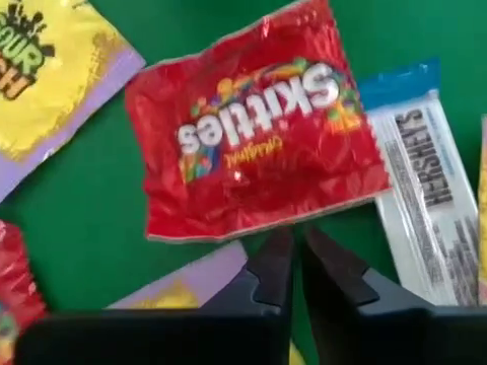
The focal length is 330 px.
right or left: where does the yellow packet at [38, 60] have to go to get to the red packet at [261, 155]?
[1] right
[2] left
[1]
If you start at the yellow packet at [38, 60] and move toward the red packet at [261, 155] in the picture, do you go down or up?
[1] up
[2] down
[2]
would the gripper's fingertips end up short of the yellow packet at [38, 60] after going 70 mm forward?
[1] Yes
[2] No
[2]
